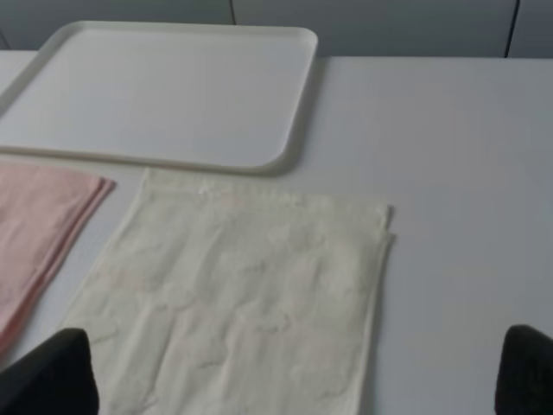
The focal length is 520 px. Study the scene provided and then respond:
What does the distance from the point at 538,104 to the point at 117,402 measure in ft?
1.558

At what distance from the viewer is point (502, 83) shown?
56.0 cm

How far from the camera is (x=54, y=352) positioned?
0.096 meters

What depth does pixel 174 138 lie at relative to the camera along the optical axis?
21.75 inches

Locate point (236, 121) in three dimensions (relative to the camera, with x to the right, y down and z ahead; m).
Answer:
(-0.045, -0.093, 0.562)

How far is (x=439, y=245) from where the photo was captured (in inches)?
17.31

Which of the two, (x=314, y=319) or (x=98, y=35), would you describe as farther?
(x=98, y=35)

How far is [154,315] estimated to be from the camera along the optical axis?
16.45 inches

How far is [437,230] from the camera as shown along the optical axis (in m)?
0.450

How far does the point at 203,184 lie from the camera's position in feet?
1.675

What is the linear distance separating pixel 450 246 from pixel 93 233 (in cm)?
31.5

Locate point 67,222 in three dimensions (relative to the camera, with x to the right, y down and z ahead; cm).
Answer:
(-19.5, 1.3, 48.9)

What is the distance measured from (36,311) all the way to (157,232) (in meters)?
0.116

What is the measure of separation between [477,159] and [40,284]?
406 mm

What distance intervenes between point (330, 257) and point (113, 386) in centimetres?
19.3

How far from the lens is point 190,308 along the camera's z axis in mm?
418

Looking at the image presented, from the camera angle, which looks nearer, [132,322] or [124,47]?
[132,322]

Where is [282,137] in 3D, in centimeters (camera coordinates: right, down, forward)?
(0.3, -7.2, 54.0)

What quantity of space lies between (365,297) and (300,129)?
207 mm

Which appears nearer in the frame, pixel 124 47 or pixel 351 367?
pixel 351 367

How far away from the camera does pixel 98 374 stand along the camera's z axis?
393 mm
